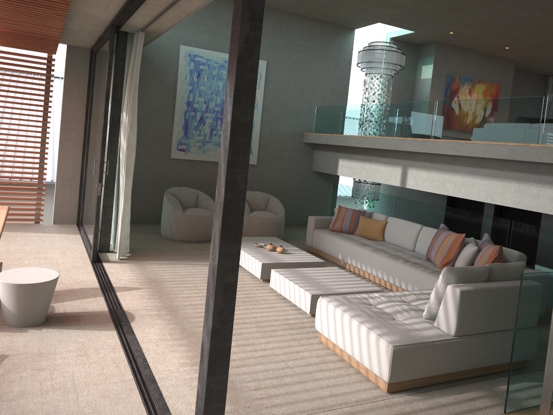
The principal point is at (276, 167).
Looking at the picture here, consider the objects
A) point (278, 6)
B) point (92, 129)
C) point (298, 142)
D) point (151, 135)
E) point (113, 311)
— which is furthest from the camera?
point (298, 142)

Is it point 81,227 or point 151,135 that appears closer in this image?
point 81,227

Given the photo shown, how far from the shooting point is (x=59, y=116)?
43.6 feet

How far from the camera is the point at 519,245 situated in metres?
6.27

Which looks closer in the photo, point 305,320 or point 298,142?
point 305,320

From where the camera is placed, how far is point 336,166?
9.29 m

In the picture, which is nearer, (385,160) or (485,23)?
(385,160)

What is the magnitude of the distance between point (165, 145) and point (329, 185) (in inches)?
144

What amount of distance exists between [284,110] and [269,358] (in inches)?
256

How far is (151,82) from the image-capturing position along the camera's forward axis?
8.46 meters

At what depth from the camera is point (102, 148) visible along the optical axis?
582 centimetres

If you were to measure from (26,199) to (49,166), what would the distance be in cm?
343

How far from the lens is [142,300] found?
4.75 m

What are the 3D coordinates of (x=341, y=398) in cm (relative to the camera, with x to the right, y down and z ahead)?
(44, 158, 326)

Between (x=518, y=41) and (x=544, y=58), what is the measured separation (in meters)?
1.71

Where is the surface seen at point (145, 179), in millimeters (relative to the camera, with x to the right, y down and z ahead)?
(-2359, 220, 8561)

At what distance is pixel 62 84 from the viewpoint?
15.3 meters

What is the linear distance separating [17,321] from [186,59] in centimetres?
578

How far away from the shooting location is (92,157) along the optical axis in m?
6.79

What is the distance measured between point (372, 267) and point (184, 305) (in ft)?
8.65

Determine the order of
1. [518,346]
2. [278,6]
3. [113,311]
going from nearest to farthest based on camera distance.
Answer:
[518,346] → [113,311] → [278,6]

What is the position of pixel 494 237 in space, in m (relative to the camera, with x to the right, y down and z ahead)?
(3.02, 0.97, 6.62)

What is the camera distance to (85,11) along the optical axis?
17.7 feet
